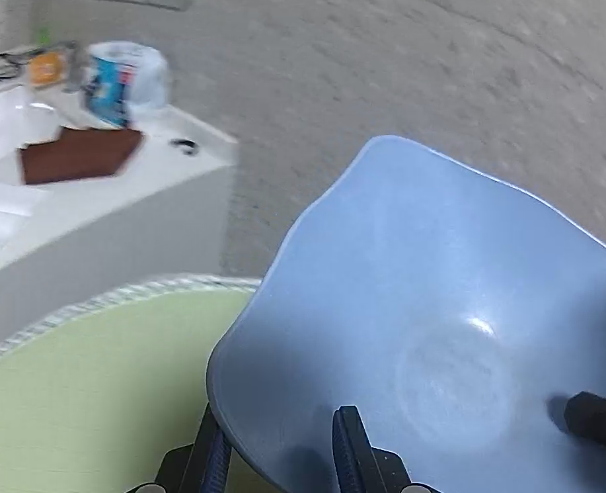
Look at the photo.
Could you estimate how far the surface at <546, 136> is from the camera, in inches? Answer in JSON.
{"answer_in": 14.7}
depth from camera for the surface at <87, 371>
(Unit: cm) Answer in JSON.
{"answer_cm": 25.7}
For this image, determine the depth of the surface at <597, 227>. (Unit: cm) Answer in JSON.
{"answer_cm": 36.9}
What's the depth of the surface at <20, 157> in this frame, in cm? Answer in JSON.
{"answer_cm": 55.7}
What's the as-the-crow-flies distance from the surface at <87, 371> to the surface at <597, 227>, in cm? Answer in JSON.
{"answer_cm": 51.3}
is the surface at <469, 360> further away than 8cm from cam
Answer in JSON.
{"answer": true}
